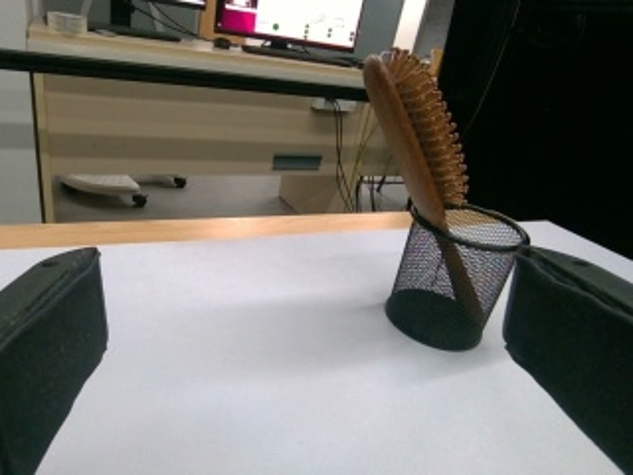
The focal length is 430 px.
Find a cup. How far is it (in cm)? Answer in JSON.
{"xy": [459, 258], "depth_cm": 31.1}
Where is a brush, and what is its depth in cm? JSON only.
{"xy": [400, 84], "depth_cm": 27.5}
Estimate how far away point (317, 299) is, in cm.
38.6
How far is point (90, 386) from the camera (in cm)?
26.1
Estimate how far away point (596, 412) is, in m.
0.073
